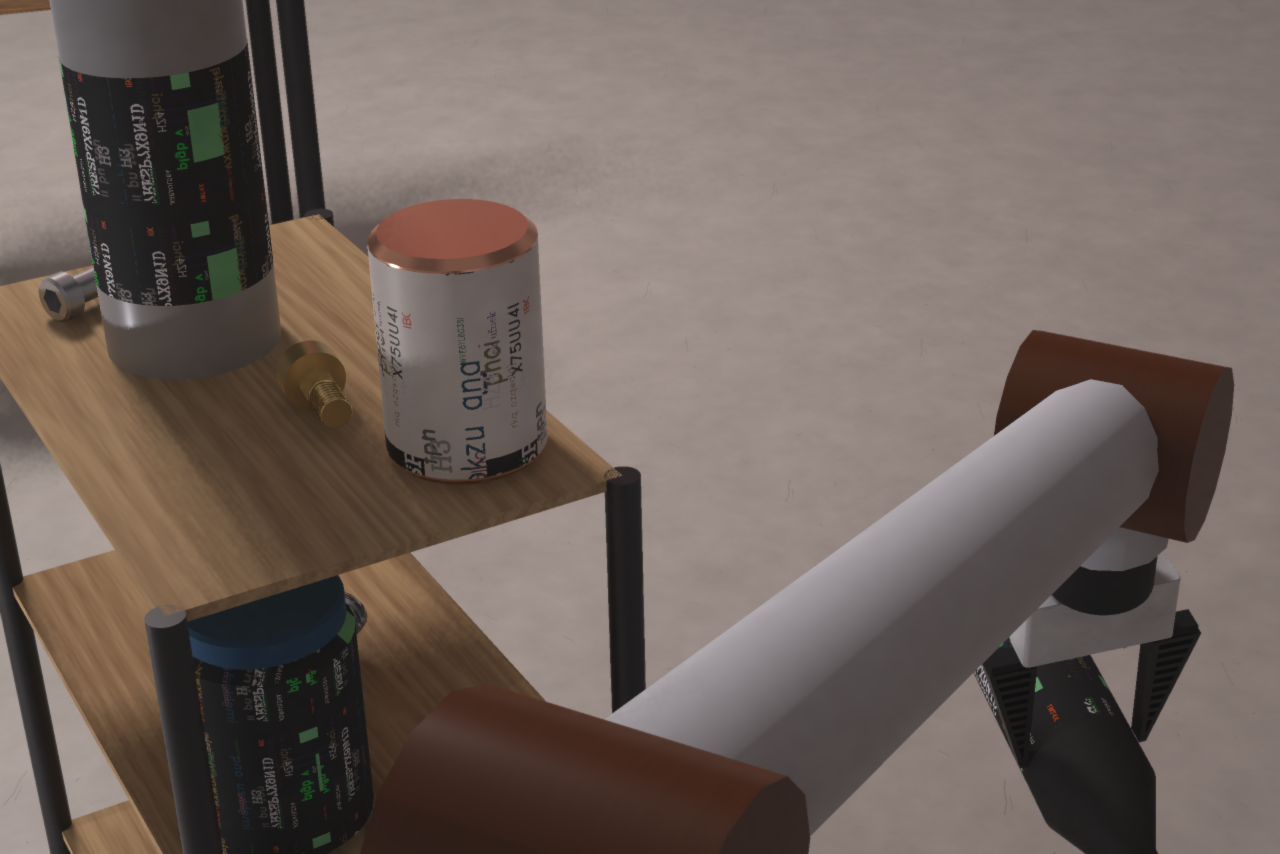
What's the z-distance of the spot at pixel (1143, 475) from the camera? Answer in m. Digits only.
1.053
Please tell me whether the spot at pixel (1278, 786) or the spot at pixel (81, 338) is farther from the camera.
spot at pixel (1278, 786)
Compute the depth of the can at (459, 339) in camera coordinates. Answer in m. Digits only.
0.860
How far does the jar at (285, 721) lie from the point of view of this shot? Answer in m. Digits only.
0.905
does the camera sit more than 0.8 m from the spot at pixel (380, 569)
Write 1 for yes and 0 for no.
1
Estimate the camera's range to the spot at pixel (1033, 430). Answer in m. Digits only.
1.004
